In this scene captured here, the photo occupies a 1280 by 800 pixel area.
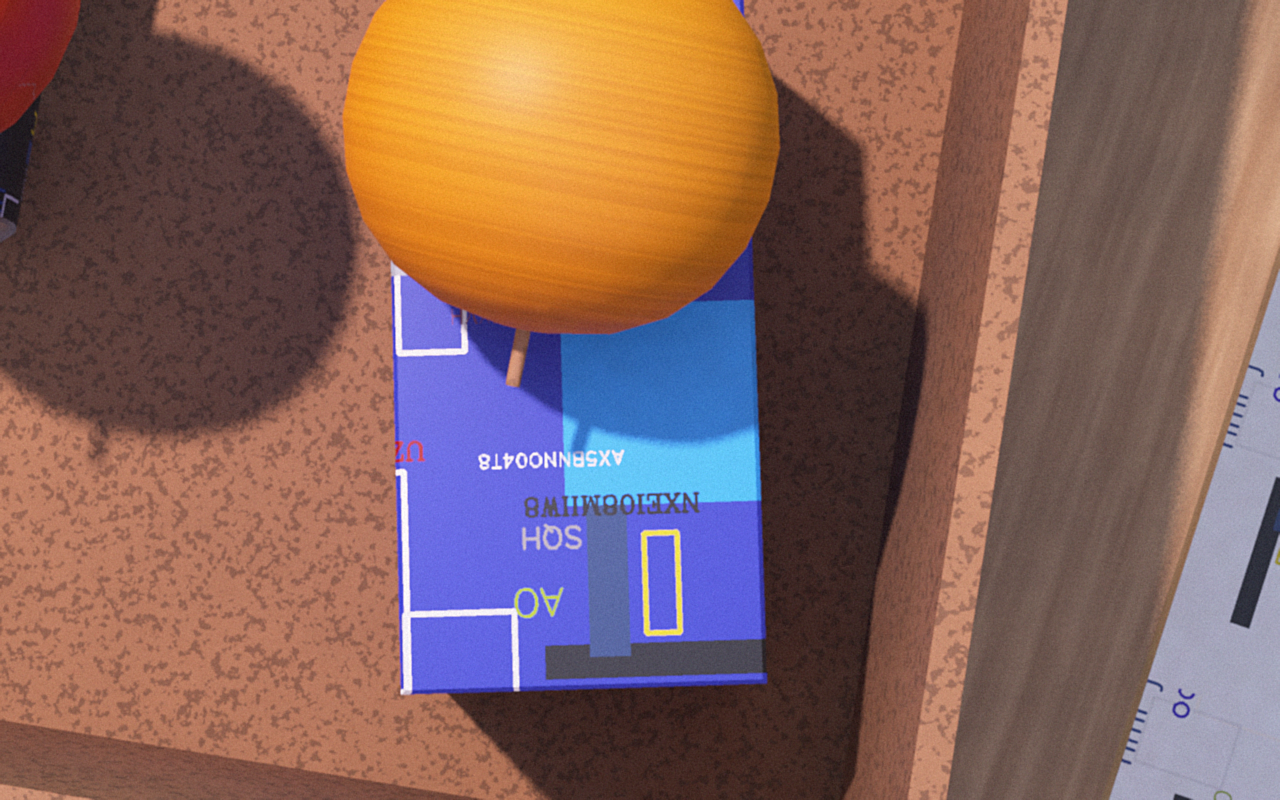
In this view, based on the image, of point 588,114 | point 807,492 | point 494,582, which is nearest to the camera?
point 588,114

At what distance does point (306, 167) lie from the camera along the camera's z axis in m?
0.535

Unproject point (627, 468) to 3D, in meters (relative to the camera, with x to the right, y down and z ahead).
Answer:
(-0.002, 0.012, 0.452)

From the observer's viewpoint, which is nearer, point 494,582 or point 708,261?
point 708,261

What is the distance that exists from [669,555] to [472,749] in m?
0.097

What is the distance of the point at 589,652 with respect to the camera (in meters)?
0.449

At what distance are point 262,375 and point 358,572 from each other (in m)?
0.046

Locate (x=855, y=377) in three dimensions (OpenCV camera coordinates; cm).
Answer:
(4.6, -0.5, 53.2)

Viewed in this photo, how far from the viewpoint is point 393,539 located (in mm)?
529

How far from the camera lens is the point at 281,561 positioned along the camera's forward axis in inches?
20.82

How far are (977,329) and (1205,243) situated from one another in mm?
137

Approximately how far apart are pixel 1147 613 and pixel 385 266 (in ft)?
0.582

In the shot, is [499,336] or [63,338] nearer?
[499,336]

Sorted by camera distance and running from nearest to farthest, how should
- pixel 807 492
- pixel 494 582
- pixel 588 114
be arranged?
1. pixel 588 114
2. pixel 494 582
3. pixel 807 492

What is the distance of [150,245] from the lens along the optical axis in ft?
1.752

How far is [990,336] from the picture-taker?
1.363 feet

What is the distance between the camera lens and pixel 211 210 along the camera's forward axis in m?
0.535

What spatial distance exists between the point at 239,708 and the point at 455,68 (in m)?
0.189

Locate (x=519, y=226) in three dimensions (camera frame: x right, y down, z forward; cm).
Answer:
(-1.9, -2.7, 38.9)

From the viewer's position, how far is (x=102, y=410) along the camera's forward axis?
53.1cm

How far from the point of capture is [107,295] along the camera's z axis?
533 millimetres

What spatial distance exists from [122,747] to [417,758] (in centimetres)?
6.1

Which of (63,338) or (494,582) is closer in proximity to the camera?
(494,582)
